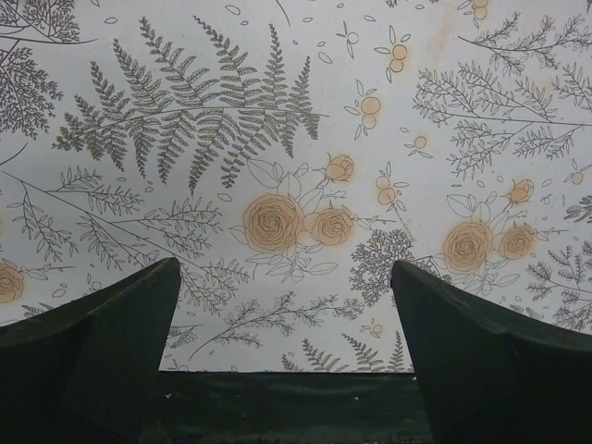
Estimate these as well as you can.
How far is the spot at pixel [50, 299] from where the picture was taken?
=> approximately 231 millimeters
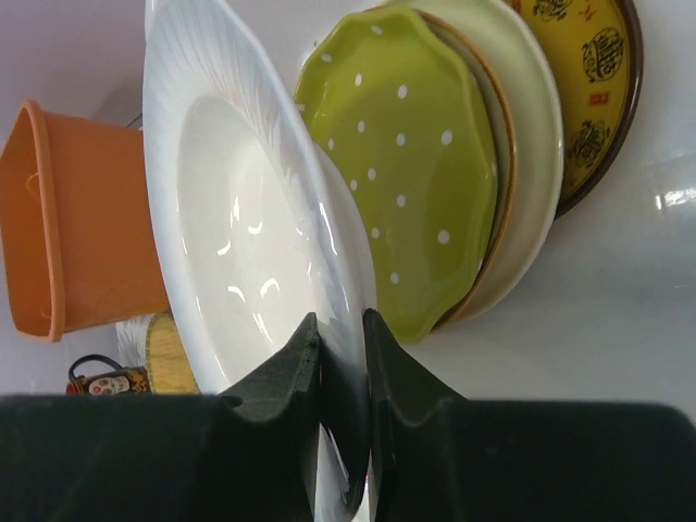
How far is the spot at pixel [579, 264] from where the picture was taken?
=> approximately 235 millimeters
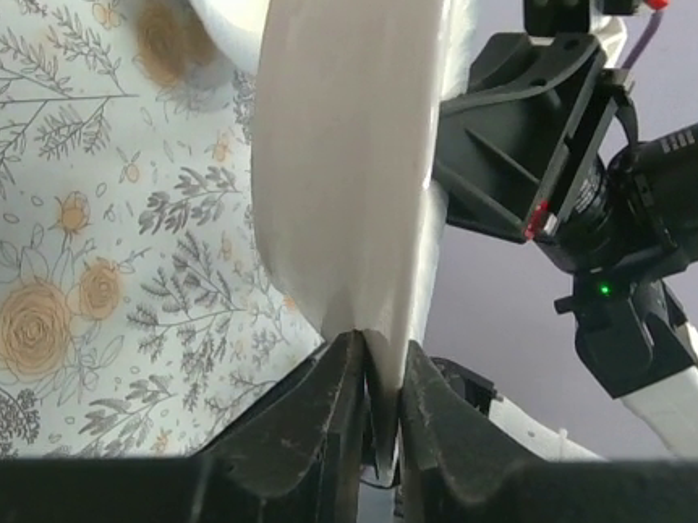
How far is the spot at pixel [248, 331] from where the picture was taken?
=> approximately 447 millimeters
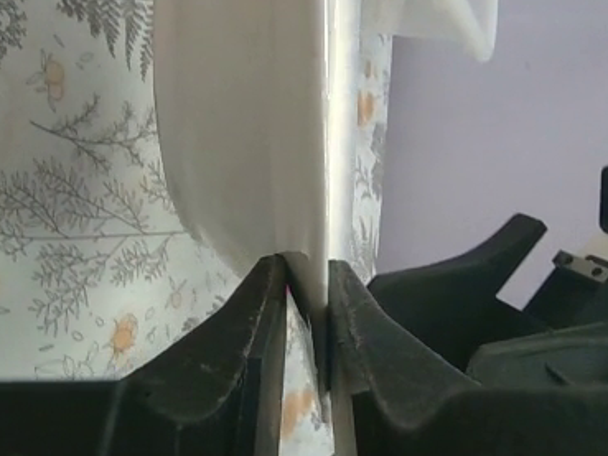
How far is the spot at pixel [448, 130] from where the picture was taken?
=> approximately 771 millimeters
